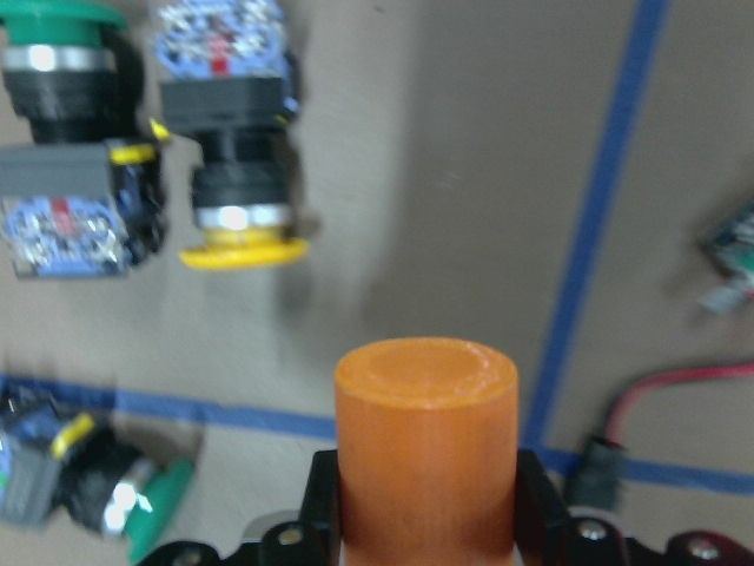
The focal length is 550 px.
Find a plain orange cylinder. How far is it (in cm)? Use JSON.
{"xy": [427, 413], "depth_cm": 10.9}
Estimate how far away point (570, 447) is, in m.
0.218
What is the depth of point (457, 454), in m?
0.111
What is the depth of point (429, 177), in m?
0.190
